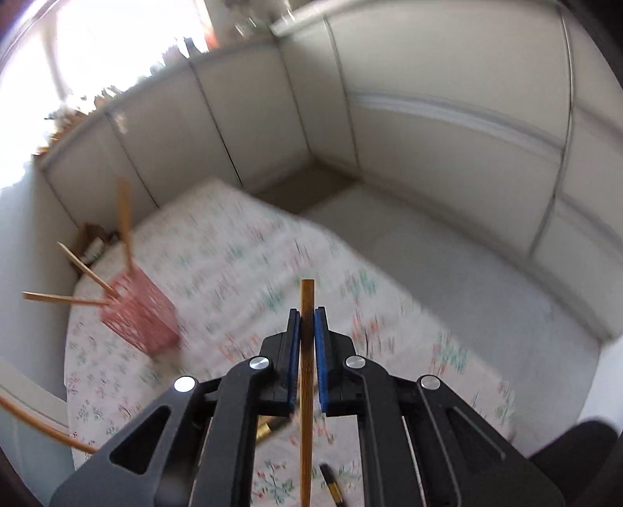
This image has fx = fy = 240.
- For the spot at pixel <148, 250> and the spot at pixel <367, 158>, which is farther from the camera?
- The spot at pixel <367, 158>
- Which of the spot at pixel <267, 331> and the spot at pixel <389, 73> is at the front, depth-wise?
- The spot at pixel <267, 331>
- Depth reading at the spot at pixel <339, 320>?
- 24.9 centimeters
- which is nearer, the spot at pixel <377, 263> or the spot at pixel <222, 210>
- The spot at pixel <222, 210>
